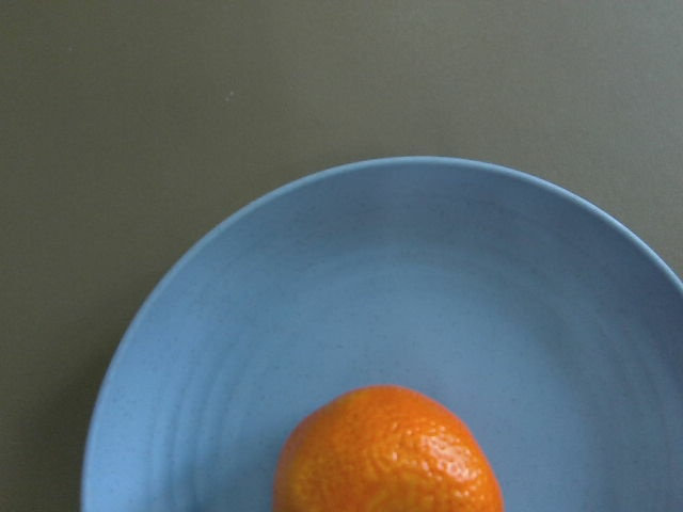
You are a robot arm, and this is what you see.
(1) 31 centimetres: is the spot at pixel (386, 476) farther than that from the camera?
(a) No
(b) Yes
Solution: (a)
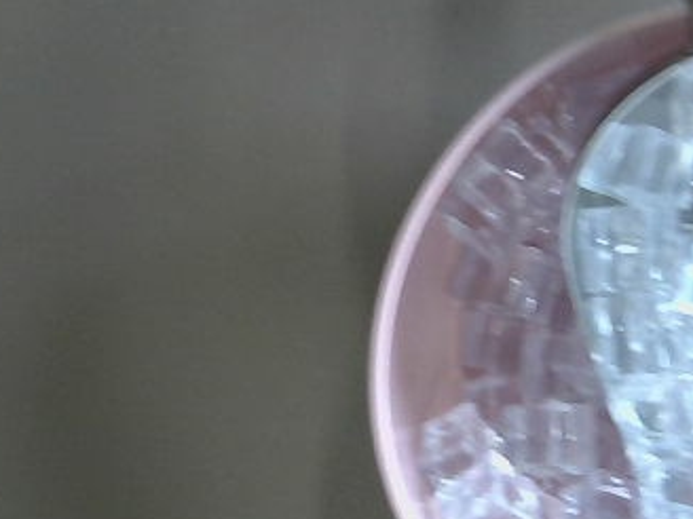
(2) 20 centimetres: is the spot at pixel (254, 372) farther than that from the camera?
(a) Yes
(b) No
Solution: (a)
